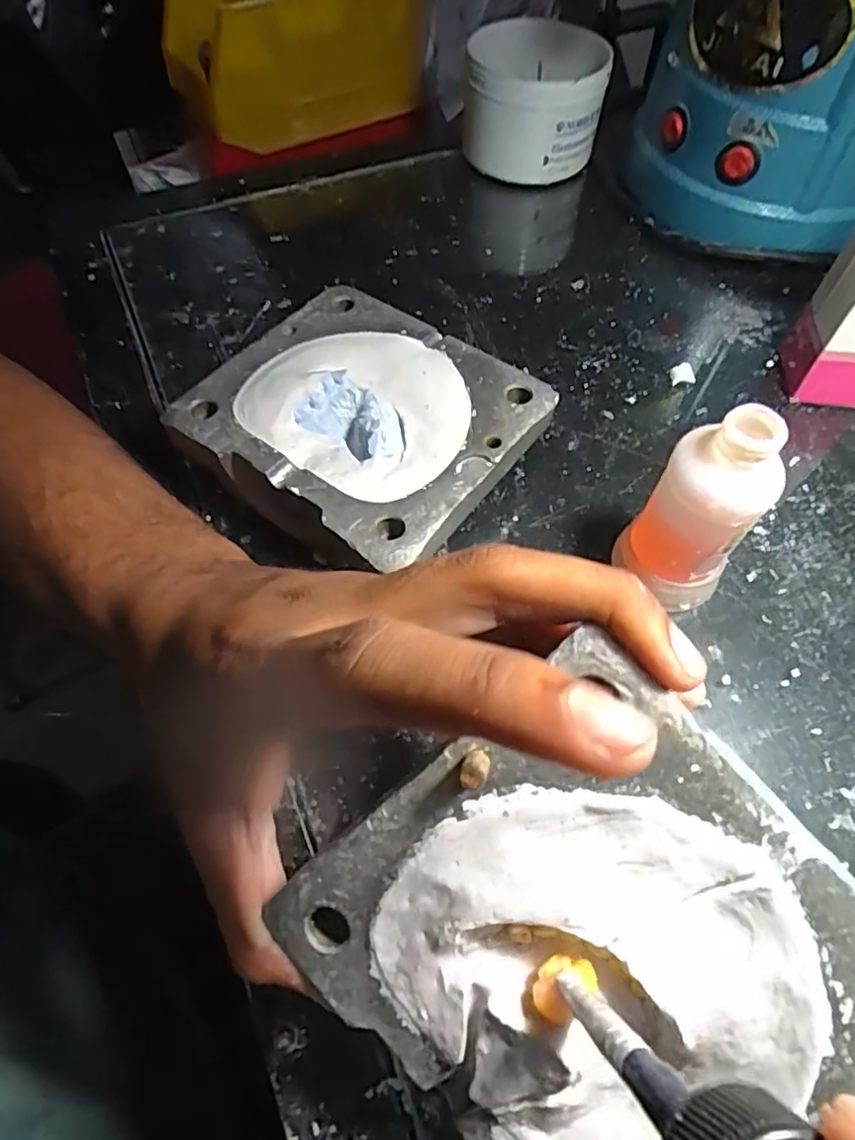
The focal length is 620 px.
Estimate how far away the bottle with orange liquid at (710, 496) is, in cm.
23.2
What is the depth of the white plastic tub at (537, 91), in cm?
41.9
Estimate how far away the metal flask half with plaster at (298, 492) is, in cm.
27.7
